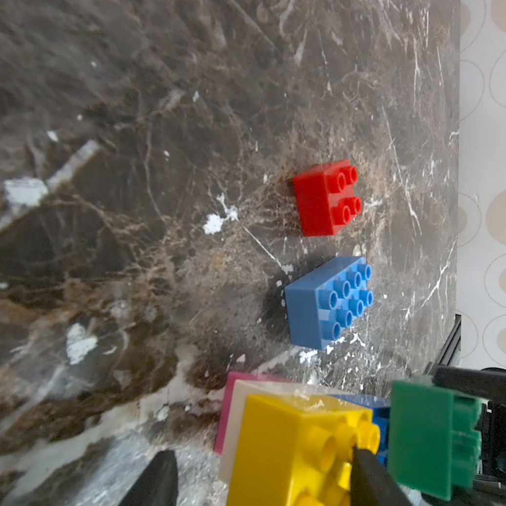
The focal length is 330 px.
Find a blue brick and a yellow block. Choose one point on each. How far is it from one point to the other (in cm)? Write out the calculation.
Blue brick: at (326, 300), depth ≈ 16.2 cm
Yellow block: at (303, 432), depth ≈ 8.4 cm
Gap across the image ≈ 3.5 cm
Depth gap = 16.2 − 8.4 = 7.8 cm
Straight-line distance = √(gap across the image² + depth gap²) = √(3.5² + 7.8²) = 8.5 cm
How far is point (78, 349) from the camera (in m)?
0.093
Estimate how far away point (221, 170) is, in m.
0.134
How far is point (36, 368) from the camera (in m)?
0.085
